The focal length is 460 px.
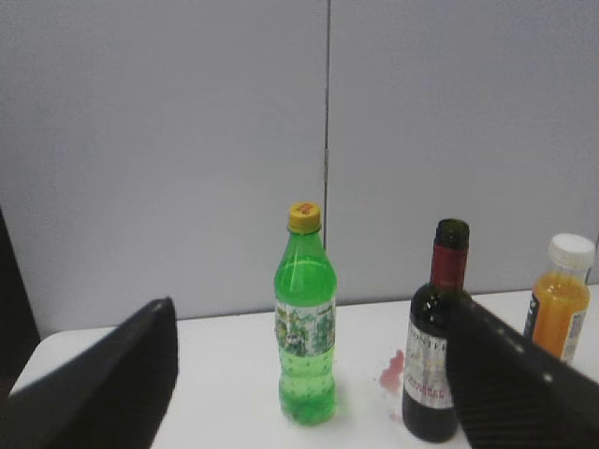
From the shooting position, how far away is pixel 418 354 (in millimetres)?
415

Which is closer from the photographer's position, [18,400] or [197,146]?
[18,400]

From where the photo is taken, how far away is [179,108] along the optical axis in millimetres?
521

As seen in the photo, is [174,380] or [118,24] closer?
[174,380]

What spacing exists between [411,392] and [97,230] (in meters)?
0.407

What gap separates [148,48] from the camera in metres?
0.493

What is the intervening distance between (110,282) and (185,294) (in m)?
0.096

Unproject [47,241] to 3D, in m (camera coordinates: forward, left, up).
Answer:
(0.568, 0.312, -0.038)

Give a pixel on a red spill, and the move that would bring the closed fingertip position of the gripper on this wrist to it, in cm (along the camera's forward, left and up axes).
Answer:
(392, 373), offset (40.2, -10.0, -15.2)

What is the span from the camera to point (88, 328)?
2.040 feet

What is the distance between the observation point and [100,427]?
79mm

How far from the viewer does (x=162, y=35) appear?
19.28 inches

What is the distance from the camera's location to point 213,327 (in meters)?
0.609

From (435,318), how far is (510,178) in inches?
12.13

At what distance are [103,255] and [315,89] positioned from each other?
336mm

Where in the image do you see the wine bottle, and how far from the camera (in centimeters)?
(435,366), 40.8 centimeters

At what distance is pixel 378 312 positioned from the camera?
0.623 metres

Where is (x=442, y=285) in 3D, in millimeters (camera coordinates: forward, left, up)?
(403, -122, -65)

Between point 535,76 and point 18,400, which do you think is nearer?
point 18,400
